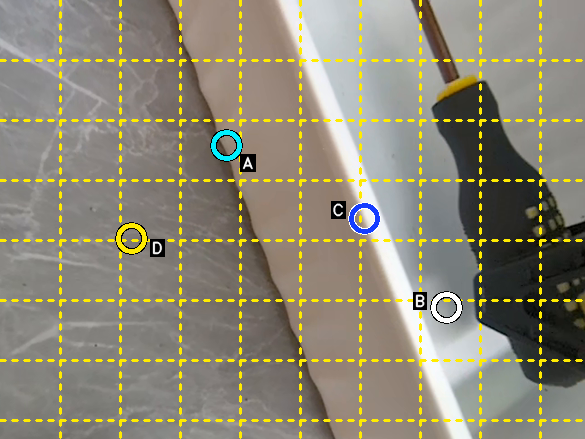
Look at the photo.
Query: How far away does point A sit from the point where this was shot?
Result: around 199 mm
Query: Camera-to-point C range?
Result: around 147 mm
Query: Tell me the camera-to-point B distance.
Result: around 239 mm
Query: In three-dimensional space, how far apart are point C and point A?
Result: around 69 mm
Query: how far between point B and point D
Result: around 124 mm
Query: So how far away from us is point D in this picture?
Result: around 180 mm
